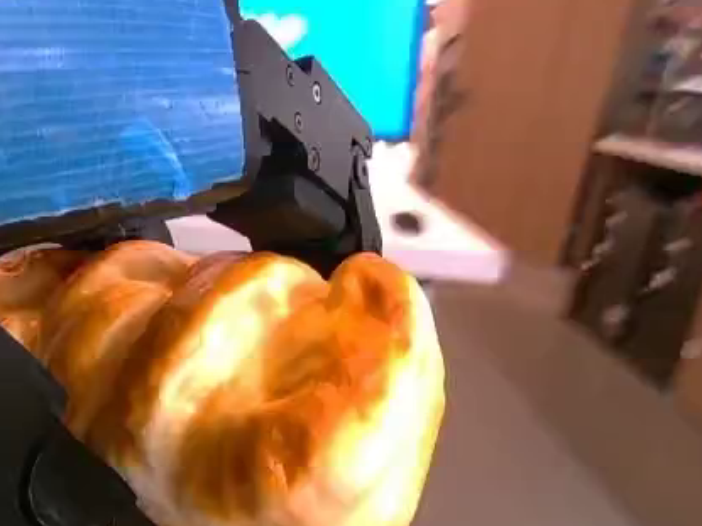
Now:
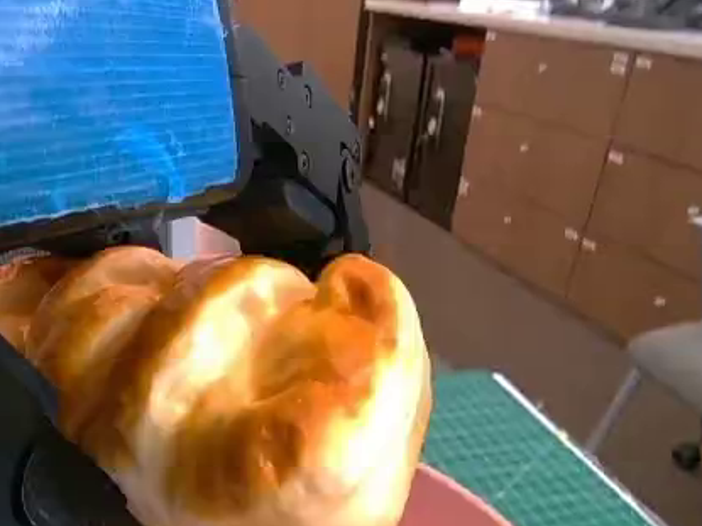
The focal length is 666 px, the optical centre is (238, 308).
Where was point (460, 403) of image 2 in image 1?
out of view
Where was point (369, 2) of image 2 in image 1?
[599, 144]
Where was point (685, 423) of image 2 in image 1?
out of view
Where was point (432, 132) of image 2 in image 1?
[658, 285]
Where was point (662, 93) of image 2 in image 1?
out of view
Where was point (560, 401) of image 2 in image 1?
out of view
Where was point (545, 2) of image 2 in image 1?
out of view
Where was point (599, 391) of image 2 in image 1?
out of view
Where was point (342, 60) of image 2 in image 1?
[561, 197]
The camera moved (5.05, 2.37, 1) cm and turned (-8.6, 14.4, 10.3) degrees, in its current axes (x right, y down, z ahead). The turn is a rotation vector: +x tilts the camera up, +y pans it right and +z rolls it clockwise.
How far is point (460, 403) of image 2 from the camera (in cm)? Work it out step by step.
Match in image 1: out of view, so can't triangulate
Depth ≈ 46.4 cm
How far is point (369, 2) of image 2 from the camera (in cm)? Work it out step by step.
Match in image 1: (599, 144)
Lens distortion: small
Corrected for the turn = (599, 144) rotated by (8.6, -14.4, -10.3) degrees = (377, 8)
Disparity in x = 377 - 369 = 8 px, too small to triangulate
Depth ≈ 323.6 cm
